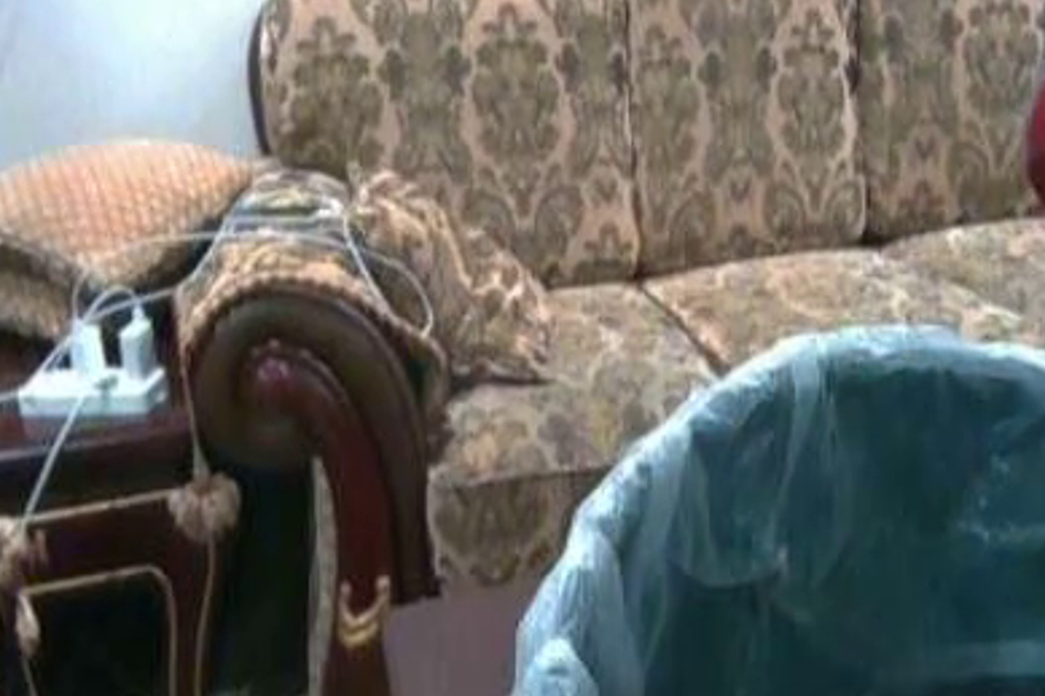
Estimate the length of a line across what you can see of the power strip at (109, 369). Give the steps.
Real size ≈ 21.2 cm
Edges: (23, 384), (158, 361)
Size in pixels = √((158 - 23)² + (384 - 361)²) = 137 px
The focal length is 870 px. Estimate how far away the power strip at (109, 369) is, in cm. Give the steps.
Distance = focal length · real size / size in pixels = 870 · 21.2 / 137 = 134.6 cm
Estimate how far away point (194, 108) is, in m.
1.97
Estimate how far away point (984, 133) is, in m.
1.97
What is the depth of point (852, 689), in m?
0.26
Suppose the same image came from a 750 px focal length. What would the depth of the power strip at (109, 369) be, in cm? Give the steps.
Distance = focal length · real size / size in pixels = 750 · 21.2 / 137 = 116.1 cm
